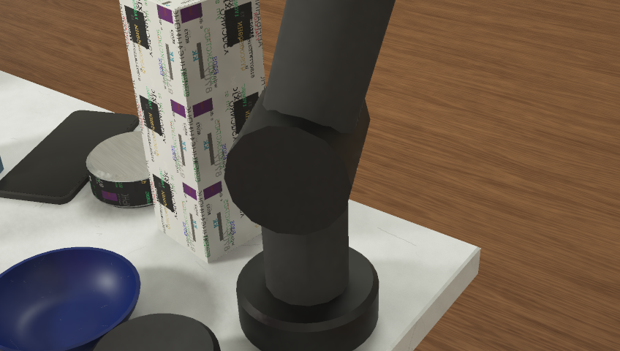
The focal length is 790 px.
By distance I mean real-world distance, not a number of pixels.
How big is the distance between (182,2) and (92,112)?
0.346m

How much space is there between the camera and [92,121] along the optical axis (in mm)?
817

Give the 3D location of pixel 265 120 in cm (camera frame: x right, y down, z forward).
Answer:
(-2.6, -3.2, 45.3)

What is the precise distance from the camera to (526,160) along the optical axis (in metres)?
2.234

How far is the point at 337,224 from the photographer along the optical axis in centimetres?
50.2

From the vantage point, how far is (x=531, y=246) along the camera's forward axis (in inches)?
74.86

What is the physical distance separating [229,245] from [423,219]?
1424 millimetres

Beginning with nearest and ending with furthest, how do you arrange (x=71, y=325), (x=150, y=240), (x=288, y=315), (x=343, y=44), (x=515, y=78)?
1. (x=343, y=44)
2. (x=288, y=315)
3. (x=71, y=325)
4. (x=150, y=240)
5. (x=515, y=78)

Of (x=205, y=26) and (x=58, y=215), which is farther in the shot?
(x=58, y=215)

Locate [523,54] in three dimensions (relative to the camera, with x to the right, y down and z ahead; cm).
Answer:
(76.8, -43.6, 284.6)

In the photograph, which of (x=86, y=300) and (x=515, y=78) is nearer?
(x=86, y=300)

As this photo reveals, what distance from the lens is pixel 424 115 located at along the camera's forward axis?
2.484 metres

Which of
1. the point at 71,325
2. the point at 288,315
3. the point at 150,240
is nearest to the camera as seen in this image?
the point at 288,315

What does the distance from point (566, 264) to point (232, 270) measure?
1397 mm

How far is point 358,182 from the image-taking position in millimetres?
2169

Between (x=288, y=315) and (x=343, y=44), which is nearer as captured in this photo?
(x=343, y=44)

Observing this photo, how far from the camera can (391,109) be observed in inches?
99.39

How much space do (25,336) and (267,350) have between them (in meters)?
0.173

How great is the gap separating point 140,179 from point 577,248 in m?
1.458

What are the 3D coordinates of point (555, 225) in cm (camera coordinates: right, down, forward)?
(61.2, 12.5, 197.0)

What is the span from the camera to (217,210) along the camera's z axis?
60.8 cm

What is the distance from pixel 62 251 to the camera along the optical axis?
595 millimetres

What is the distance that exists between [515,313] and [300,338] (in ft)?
4.233
